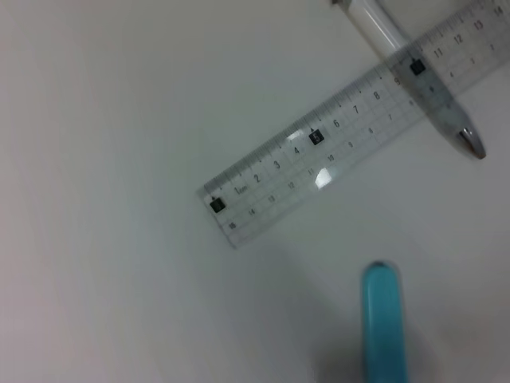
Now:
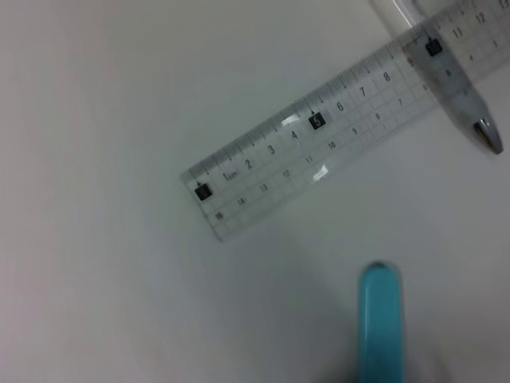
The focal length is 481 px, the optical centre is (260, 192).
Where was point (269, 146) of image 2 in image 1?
[275, 161]
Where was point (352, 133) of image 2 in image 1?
[348, 147]
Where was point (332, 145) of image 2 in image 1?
[331, 158]
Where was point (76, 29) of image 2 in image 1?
[100, 66]
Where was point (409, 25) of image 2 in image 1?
[394, 48]
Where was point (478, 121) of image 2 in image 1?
[461, 130]
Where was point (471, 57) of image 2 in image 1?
[451, 74]
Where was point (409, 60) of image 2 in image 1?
[395, 79]
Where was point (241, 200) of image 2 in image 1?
[252, 211]
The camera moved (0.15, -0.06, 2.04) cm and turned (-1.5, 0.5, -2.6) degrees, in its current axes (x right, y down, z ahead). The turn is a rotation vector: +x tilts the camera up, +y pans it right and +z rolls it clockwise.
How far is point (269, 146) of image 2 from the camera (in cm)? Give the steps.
In image 1: (275, 161)
Lens distortion: small
Corrected for the turn = (275, 161) rotated by (1.5, -0.5, 2.6) degrees = (273, 149)
Disparity in x = 273 - 269 = 4 px, too small to triangulate
Estimated depth: about 17.9 cm
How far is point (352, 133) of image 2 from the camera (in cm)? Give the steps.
In image 1: (348, 147)
Lens distortion: small
Corrected for the turn = (348, 147) rotated by (1.5, -0.5, 2.6) degrees = (346, 138)
Disparity in x = 346 - 352 = -6 px, too small to triangulate
Estimated depth: about 18.2 cm
